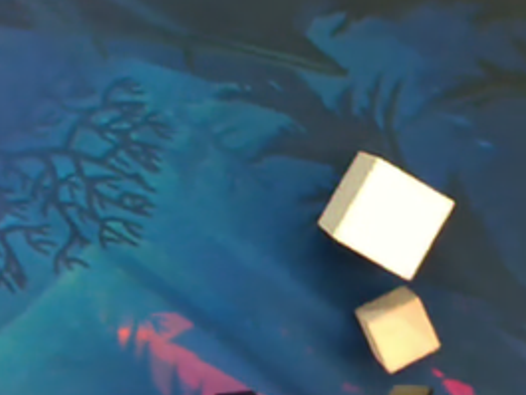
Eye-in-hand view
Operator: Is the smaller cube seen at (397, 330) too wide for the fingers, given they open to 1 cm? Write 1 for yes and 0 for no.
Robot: 1
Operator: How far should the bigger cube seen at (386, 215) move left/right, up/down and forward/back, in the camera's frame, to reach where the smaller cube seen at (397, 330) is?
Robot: Right: 0.5 cm; down: 4.0 cm; forward: 1.5 cm
